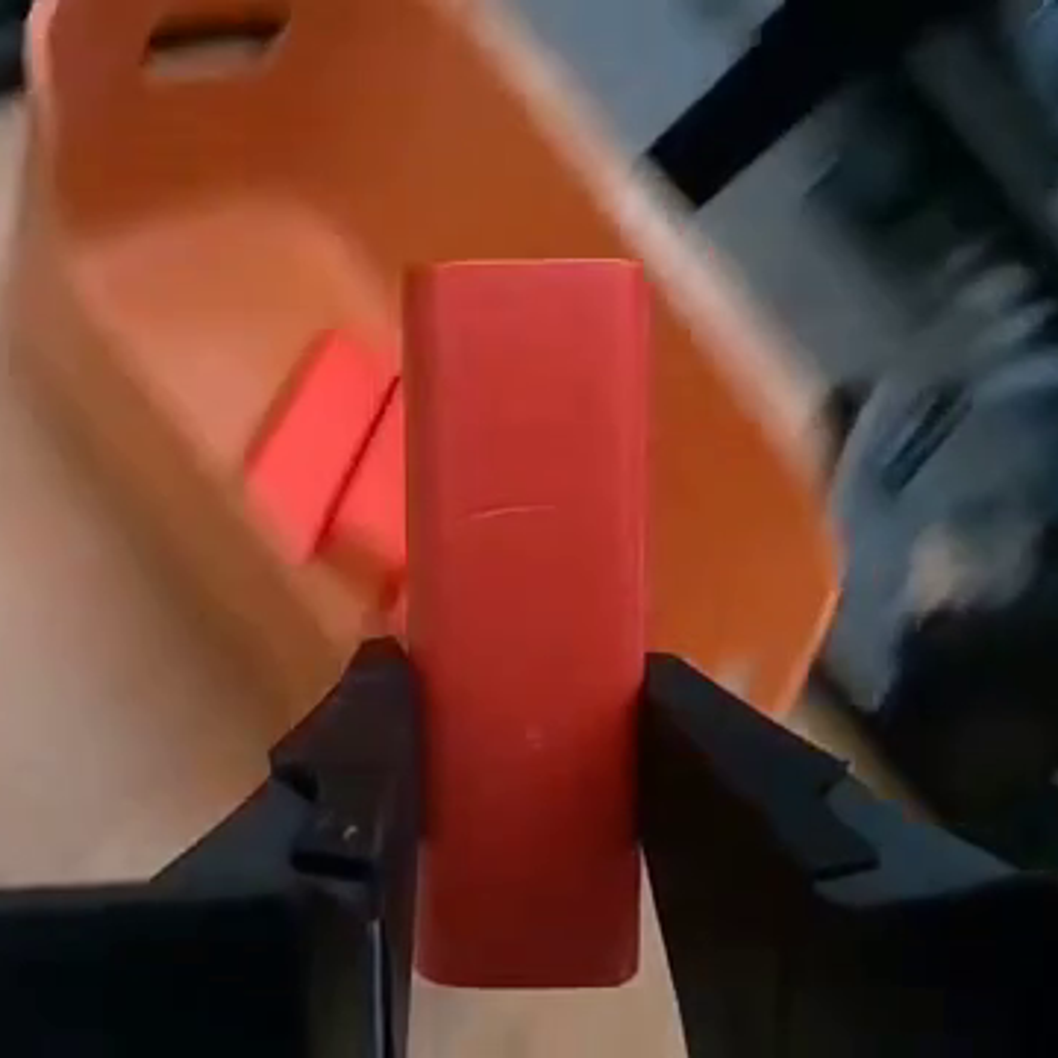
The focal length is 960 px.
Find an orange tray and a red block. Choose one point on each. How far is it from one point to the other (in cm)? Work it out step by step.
Orange tray: pixel (292, 148), depth ≈ 29.1 cm
Red block: pixel (527, 327), depth ≈ 9.0 cm
Difference across the image ≈ 11.3 cm
Depth difference = 29.1 − 9.0 = 20.1 cm
Straight-line distance = √(difference across the image² + depth difference²) = √(11.3² + 20.1²) = 23.1 cm
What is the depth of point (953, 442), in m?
0.470
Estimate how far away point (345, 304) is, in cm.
29.8
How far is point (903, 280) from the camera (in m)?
2.914
